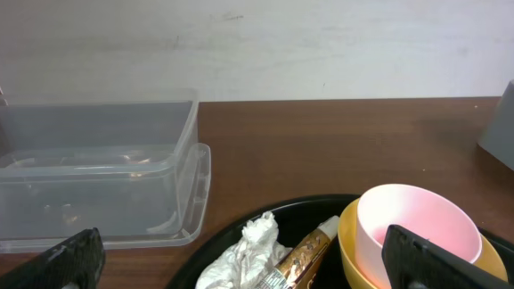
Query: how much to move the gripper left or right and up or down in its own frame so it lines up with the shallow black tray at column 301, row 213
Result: right by 6.2 cm, down by 14.2 cm
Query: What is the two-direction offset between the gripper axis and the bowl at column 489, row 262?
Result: right by 18.1 cm, down by 10.3 cm
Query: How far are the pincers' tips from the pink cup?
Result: 18.2 cm
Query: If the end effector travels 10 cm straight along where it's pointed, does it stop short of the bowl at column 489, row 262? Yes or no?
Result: no
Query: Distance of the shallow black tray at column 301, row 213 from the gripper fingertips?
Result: 23.9 cm
